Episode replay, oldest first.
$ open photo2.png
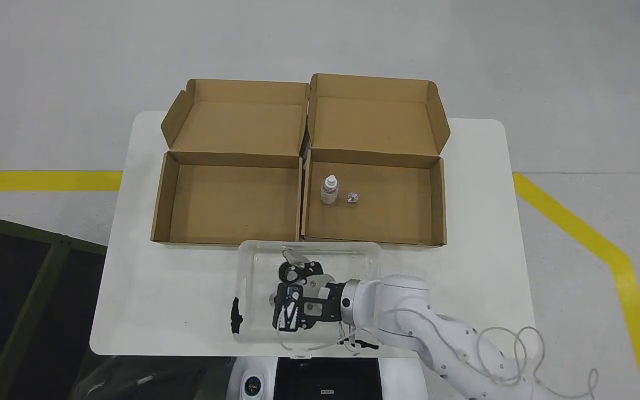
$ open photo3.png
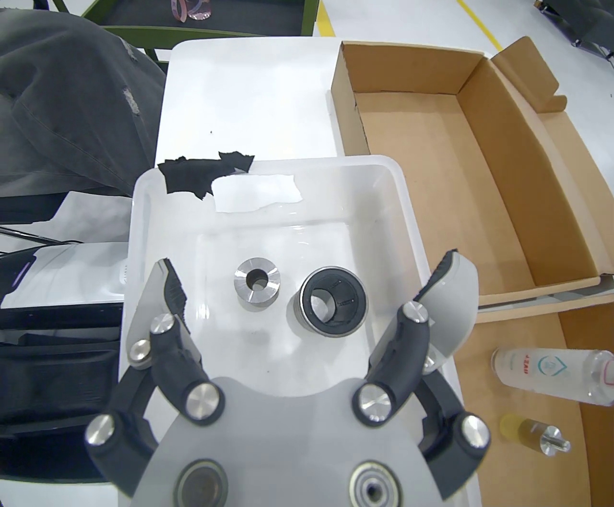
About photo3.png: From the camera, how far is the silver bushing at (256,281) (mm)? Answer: 198 millimetres
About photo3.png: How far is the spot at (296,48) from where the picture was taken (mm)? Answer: 361 millimetres
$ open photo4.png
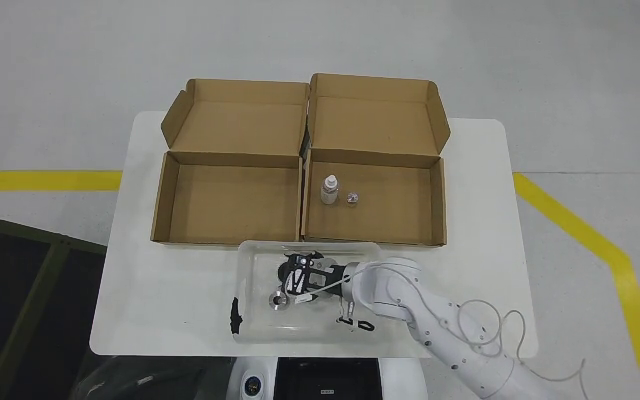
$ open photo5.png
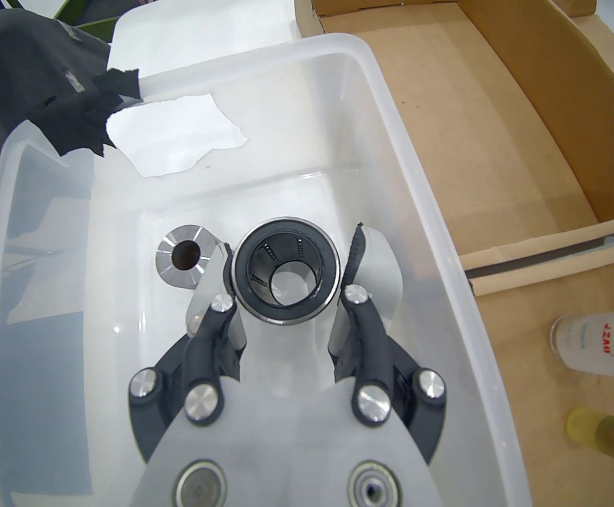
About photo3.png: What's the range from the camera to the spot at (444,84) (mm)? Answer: 327 millimetres
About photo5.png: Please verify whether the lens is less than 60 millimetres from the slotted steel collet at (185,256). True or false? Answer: False
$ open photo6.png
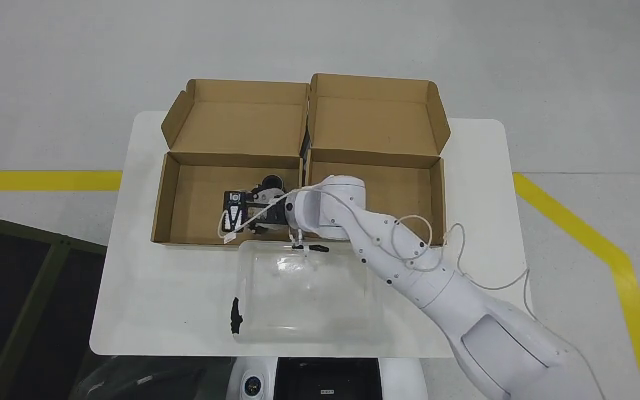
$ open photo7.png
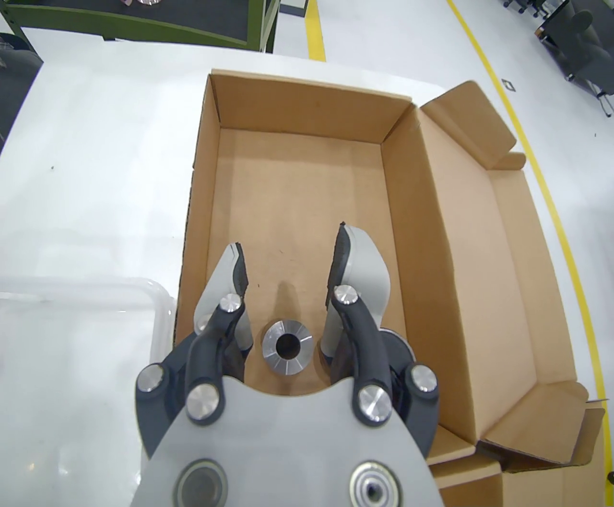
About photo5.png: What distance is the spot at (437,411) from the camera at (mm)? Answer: 62 millimetres
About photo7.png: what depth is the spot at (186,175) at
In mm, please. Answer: 247 millimetres
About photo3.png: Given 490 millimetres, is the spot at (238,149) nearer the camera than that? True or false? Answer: True
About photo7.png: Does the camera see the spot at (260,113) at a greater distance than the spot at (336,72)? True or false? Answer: False
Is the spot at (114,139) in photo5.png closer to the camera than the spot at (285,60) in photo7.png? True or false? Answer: True
